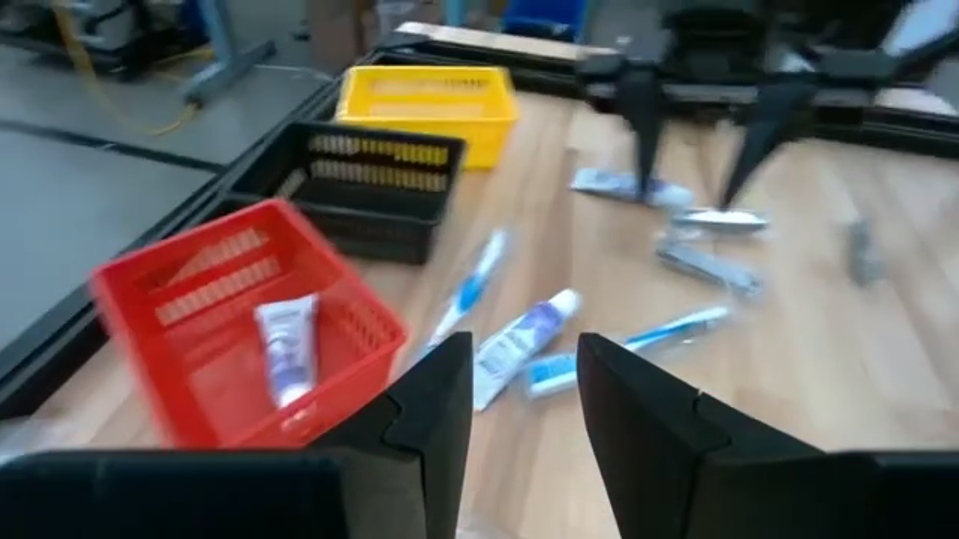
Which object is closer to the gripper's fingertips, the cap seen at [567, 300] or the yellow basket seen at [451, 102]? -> the cap
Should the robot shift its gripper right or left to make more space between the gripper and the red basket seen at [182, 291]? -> right
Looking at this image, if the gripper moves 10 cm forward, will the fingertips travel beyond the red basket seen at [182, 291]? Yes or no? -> no
